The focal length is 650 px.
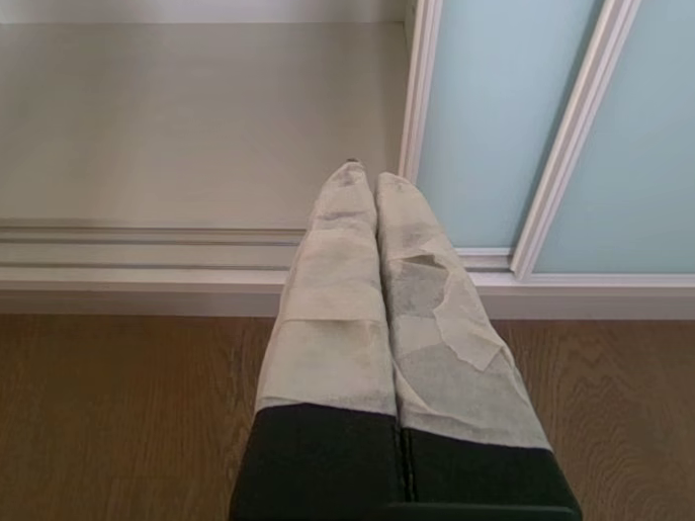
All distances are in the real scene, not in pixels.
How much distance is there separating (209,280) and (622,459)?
539mm

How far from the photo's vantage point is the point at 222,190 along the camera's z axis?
901 mm

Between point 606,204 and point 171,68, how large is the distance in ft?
2.293

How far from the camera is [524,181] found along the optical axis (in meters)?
0.741

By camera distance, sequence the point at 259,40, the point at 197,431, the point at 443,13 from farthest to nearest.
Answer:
the point at 259,40, the point at 197,431, the point at 443,13

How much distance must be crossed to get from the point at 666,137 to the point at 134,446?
2.189 ft

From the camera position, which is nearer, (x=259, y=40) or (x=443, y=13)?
(x=443, y=13)

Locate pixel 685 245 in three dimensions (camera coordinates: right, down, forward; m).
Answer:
(0.397, -0.019, 0.789)

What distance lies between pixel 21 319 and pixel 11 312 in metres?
0.019

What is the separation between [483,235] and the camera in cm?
82.3

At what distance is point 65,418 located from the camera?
0.781 meters

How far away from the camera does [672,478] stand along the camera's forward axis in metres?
0.787

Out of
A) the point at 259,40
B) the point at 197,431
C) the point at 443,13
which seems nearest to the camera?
the point at 443,13

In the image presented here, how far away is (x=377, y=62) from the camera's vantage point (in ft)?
3.435

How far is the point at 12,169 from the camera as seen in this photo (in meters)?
0.915

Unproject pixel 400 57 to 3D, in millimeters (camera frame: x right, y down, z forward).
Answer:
(84, -330, 1049)

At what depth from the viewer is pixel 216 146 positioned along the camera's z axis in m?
0.946

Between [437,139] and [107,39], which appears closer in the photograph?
[437,139]

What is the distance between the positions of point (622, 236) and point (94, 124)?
2.470ft

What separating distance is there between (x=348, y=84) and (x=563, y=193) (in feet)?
1.433

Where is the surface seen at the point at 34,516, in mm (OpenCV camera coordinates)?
(-349, 286, 719)

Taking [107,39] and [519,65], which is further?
[107,39]

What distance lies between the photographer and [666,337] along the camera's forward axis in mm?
881
